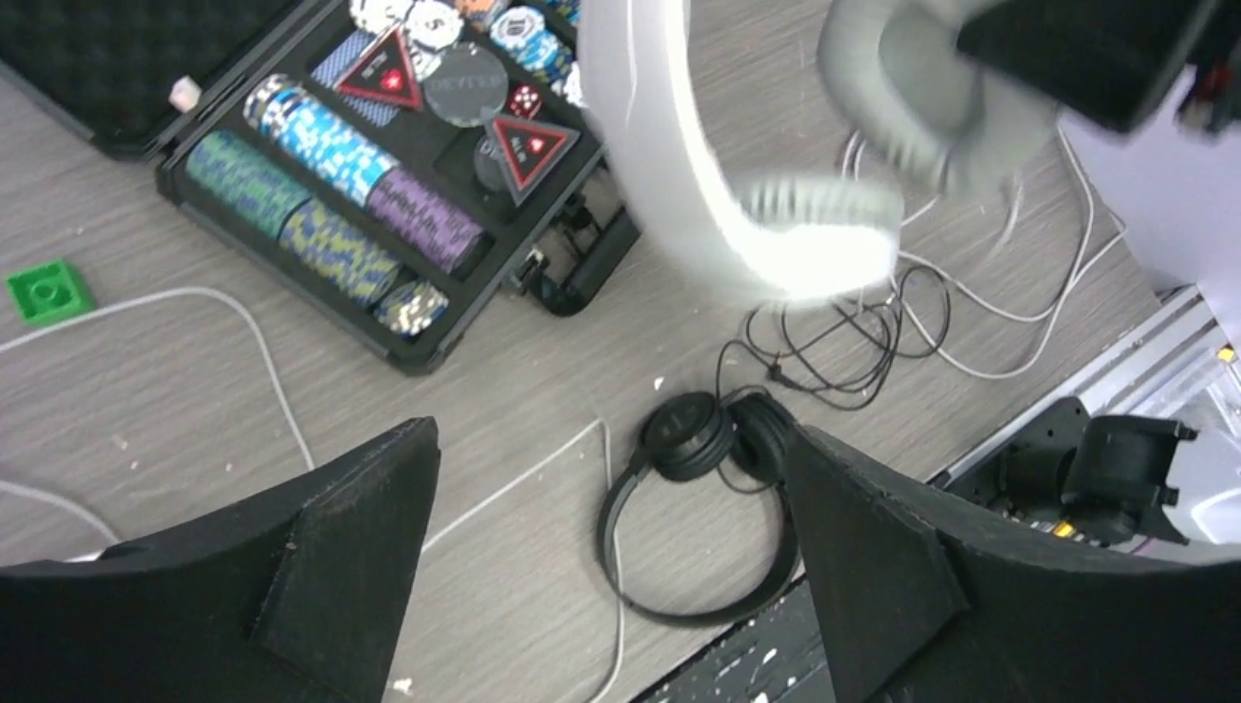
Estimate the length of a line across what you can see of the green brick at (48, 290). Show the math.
True size ≈ 3.7 cm
Edge pixels: (40, 265), (59, 320)
Apparent size = √((59 − 40)² + (320 − 265)²) = 58 px
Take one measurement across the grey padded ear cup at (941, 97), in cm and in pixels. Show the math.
True size ≈ 8.6 cm
Edge pixels: (830, 97), (1044, 97)
Apparent size = 1044 − 830 = 214 px
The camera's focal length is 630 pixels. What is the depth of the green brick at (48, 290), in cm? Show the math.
Depth = focal length × true size ÷ apparent size = 630 × 3.7 ÷ 58 = 40.2 cm
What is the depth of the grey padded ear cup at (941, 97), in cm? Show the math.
Depth = focal length × true size ÷ apparent size = 630 × 8.6 ÷ 214 = 25.3 cm
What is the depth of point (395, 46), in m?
0.428
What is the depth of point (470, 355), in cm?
47.0
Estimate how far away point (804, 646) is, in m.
0.497
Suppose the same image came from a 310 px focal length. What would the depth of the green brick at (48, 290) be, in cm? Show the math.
Depth = focal length × true size ÷ apparent size = 310 × 3.7 ÷ 58 = 19.8 cm
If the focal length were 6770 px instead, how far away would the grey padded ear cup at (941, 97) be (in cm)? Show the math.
Depth = focal length × true size ÷ apparent size = 6770 × 8.6 ÷ 214 = 272.1 cm
